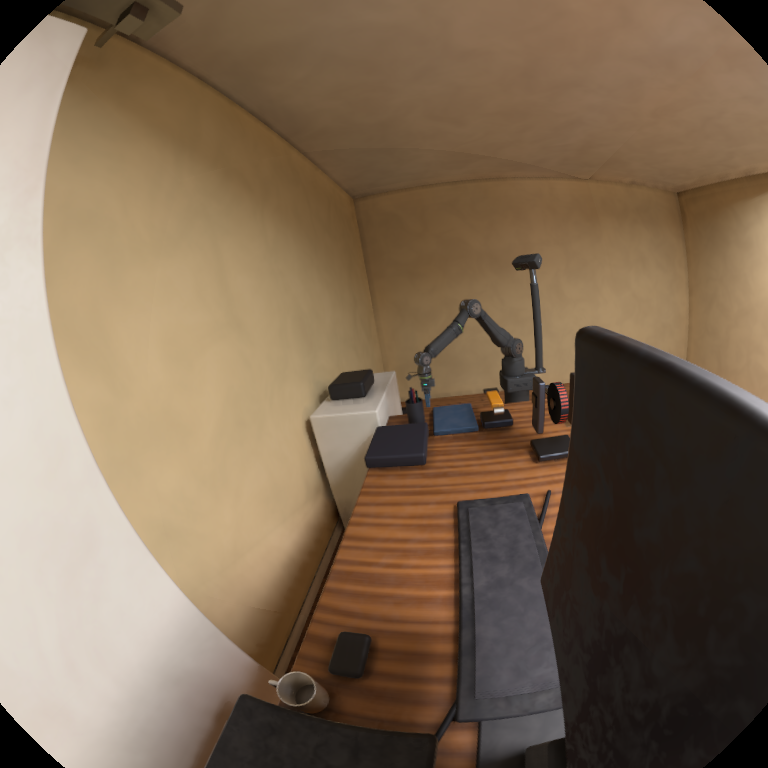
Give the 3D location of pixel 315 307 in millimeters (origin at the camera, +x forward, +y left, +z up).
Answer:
(1941, 460, 513)

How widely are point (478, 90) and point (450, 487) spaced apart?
218.9cm

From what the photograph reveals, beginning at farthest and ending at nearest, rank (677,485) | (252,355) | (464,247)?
(464,247) > (252,355) > (677,485)

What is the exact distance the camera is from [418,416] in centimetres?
154.1

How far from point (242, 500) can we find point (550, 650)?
1104mm

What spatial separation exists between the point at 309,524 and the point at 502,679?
133.7 centimetres

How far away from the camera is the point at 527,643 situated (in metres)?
0.407

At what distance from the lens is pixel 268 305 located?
137.2 centimetres

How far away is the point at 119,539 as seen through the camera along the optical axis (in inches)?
12.72

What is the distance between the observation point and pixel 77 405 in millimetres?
442

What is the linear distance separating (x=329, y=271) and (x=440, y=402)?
218.7 centimetres

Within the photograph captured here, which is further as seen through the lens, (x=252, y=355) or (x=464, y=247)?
(x=464, y=247)

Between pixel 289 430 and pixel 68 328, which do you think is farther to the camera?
pixel 289 430

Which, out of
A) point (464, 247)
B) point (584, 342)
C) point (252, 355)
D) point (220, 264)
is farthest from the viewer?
point (464, 247)

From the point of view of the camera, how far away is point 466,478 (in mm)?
1066

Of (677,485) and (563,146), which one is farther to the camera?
(563,146)

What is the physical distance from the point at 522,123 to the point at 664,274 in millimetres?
3165

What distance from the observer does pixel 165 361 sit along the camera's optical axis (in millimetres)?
749

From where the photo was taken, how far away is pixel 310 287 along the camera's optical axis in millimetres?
1882

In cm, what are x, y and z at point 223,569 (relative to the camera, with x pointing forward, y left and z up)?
(82.1, 57.0, -65.8)

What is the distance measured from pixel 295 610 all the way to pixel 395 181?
12.460ft

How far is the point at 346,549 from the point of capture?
82.6 cm

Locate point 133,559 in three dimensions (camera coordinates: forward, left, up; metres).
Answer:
(0.337, 0.445, -0.312)
